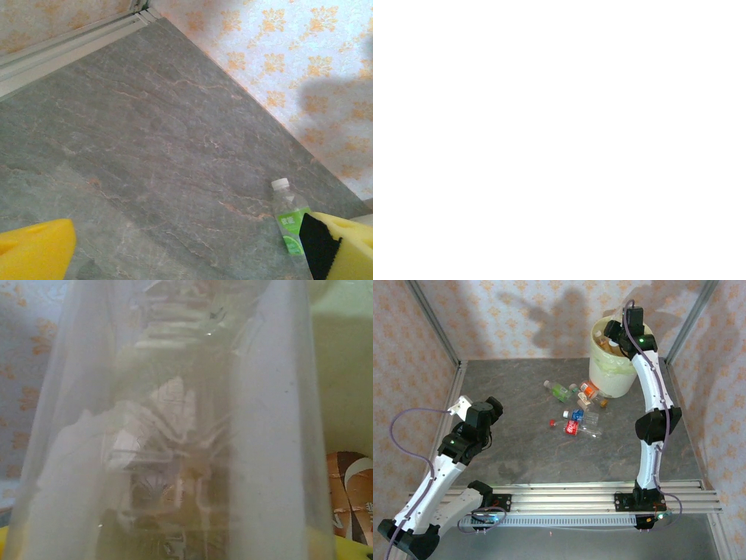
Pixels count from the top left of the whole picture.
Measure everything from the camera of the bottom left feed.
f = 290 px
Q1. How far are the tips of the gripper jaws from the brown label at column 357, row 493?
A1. The gap is 23 centimeters.

